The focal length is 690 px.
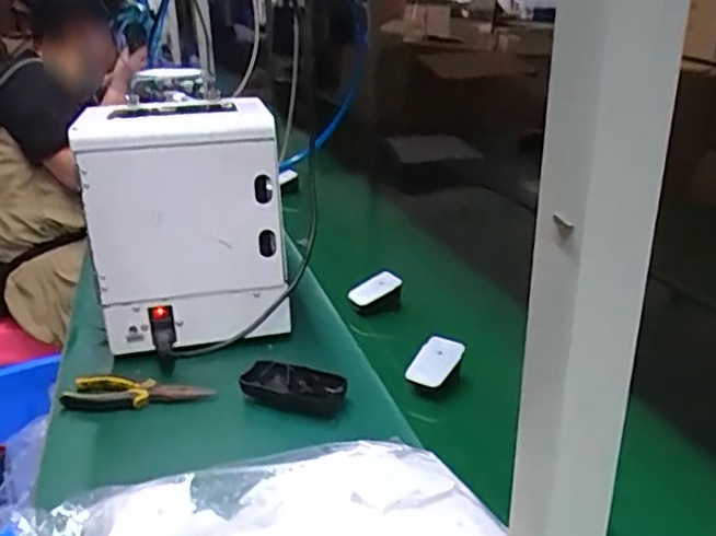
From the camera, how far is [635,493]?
597 mm

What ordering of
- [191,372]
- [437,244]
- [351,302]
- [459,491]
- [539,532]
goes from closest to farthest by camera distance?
1. [539,532]
2. [459,491]
3. [191,372]
4. [351,302]
5. [437,244]

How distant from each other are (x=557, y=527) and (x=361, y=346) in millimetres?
472

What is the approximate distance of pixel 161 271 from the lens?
801 millimetres

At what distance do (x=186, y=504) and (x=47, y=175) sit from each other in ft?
3.661

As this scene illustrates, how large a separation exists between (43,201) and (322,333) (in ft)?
2.874

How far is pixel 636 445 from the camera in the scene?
0.655 metres

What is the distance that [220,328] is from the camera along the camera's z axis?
82.8cm

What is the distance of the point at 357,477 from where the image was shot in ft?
1.710

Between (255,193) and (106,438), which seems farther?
(255,193)

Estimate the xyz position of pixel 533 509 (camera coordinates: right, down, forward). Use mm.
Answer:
(116, 160, 455)

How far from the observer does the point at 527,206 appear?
1.583 m

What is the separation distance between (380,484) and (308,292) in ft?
1.705

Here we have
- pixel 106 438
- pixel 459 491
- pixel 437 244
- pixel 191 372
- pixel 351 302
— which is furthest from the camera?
pixel 437 244

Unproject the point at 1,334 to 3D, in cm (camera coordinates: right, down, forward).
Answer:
(-78.4, 14.6, 151.2)

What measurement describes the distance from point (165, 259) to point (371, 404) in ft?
0.955

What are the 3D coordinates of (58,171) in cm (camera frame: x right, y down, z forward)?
(-61.8, -20.0, 141.8)

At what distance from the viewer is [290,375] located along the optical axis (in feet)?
2.432

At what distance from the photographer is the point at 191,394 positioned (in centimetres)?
73.7

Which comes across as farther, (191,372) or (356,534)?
(191,372)

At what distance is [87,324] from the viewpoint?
89.2 cm

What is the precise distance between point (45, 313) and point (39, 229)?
0.594 feet

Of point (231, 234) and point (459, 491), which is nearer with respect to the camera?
point (459, 491)
